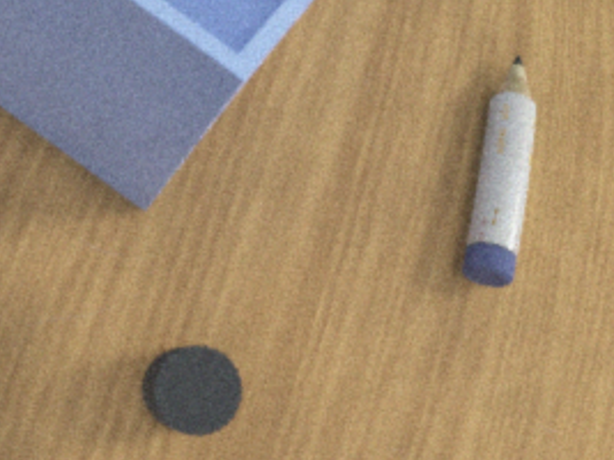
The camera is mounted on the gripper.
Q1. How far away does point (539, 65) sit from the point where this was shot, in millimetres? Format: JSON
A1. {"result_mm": 232}

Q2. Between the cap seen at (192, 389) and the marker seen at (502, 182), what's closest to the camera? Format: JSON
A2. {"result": "cap"}

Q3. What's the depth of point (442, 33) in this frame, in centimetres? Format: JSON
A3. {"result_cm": 21.3}

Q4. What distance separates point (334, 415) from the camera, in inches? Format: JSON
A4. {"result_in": 6.5}

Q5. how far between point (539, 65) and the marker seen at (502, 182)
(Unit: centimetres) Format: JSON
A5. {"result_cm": 7.3}

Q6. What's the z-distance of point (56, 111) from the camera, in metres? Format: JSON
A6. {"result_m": 0.130}

